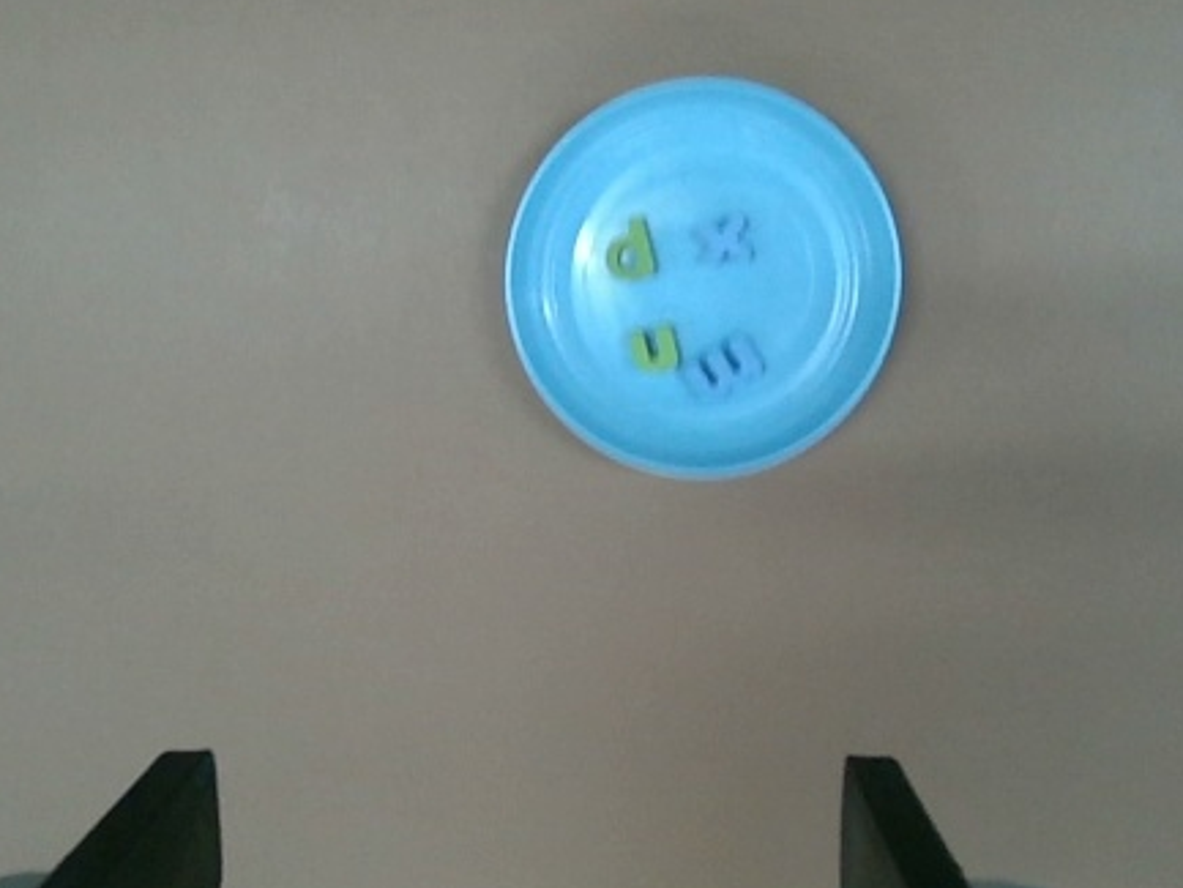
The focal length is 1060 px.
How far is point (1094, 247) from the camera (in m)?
0.547
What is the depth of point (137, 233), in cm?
58.0
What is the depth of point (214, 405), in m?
0.591
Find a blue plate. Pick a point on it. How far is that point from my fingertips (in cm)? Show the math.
Where the fingertips would meet: pixel (529, 816), depth: about 16.4 cm
Blue plate: pixel (706, 260), depth: about 55.5 cm
Ahead = object depth - fingertip depth = 55.5 - 16.4 = 39.1 cm
Right of the fingertips: about 6.8 cm
Down from the fingertips: about -14.3 cm
Total distance = sqrt(ahead^2 + right^2 + down^2) = sqrt(39.1^2 + 6.8^2 + (-14.3)^2) = 42.2 cm
